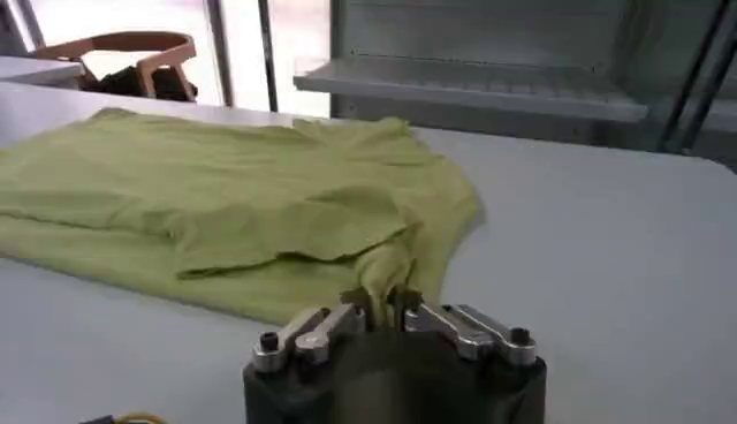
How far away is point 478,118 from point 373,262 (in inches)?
45.96

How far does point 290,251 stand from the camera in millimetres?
266

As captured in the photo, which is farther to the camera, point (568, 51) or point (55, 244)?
point (568, 51)

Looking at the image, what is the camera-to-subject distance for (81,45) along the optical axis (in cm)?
164.5

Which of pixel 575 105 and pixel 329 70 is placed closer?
pixel 575 105

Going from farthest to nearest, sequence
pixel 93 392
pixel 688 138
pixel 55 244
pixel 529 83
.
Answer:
pixel 529 83, pixel 688 138, pixel 55 244, pixel 93 392

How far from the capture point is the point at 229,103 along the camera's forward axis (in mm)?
1873

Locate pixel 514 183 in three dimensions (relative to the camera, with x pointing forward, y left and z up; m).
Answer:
(0.371, -0.137, 0.035)

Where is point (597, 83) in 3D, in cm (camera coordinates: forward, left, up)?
(105.9, -62.6, 37.9)

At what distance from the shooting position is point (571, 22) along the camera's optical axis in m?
1.12

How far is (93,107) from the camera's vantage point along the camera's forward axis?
570 mm

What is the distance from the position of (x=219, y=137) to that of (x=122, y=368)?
335 mm

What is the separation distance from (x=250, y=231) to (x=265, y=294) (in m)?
0.06

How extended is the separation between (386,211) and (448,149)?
0.20m

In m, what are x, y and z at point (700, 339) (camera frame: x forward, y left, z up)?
(0.209, -0.181, -0.066)

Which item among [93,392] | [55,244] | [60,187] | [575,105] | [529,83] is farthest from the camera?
[529,83]

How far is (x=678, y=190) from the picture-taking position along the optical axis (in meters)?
0.37

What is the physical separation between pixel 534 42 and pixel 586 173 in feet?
3.17

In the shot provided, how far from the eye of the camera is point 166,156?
0.41 m

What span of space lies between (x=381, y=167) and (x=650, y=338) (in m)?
0.27

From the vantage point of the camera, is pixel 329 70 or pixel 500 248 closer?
pixel 500 248

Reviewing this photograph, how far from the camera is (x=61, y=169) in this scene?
1.250ft

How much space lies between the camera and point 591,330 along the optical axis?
0.21 m
